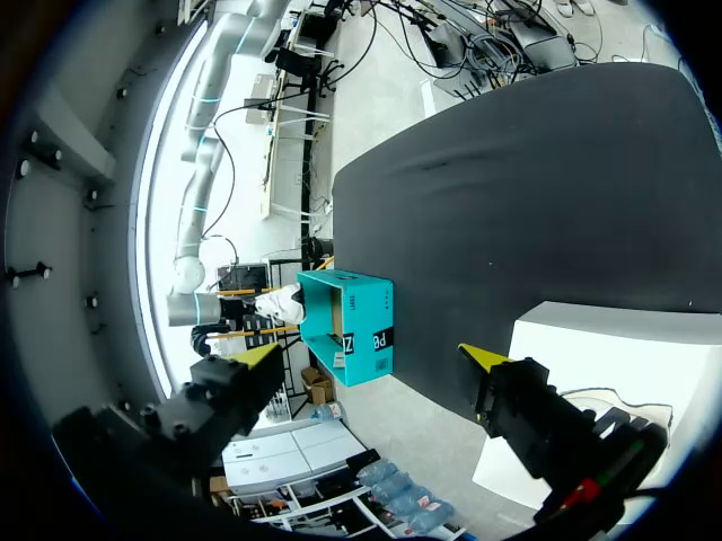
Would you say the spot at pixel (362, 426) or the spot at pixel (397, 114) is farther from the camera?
the spot at pixel (362, 426)

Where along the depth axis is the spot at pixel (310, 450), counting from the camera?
2.31 metres

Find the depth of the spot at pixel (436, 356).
0.52 metres

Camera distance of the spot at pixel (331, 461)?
2.16 metres

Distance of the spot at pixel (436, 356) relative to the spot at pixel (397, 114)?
1.89 metres

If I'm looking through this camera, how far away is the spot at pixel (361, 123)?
2.18 metres

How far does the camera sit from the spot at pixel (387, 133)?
1.84 metres

